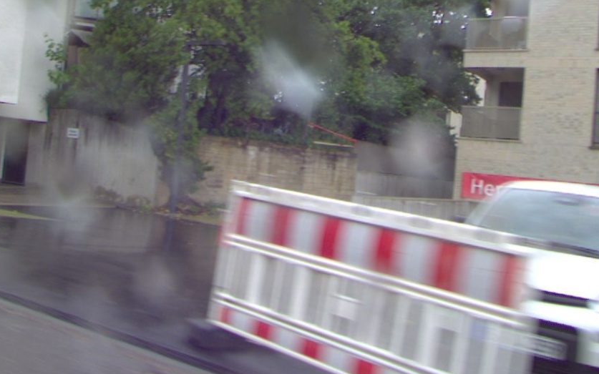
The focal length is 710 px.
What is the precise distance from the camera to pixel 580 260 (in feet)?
16.8

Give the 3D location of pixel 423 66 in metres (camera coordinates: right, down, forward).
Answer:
(6.12, -5.81, 35.47)

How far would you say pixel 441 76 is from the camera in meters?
36.8

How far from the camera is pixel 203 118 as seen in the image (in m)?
23.1

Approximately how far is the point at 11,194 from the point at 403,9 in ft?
70.2

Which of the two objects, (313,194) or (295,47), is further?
(313,194)

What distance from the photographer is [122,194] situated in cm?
2033

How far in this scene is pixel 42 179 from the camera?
866 inches

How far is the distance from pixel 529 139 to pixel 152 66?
11.9 m

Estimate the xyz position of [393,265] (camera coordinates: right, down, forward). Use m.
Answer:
(0.52, 0.42, 4.06)

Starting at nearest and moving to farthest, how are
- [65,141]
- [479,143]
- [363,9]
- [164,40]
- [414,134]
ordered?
[164,40] → [65,141] → [479,143] → [414,134] → [363,9]

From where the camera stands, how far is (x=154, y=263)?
1950 centimetres

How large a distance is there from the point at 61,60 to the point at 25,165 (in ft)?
13.2

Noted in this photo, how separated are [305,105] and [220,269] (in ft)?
22.3

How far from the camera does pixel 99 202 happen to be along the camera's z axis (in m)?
20.8

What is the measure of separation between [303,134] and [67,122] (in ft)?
28.4

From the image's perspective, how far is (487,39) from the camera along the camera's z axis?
76.3 feet

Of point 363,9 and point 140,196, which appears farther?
point 363,9

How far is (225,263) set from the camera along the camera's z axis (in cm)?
2158

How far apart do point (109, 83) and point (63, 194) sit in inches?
152

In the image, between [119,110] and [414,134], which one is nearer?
[119,110]

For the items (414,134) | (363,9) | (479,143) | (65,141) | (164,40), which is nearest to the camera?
(164,40)

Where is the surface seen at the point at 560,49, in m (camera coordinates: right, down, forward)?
(8.03, -4.11, 22.22)
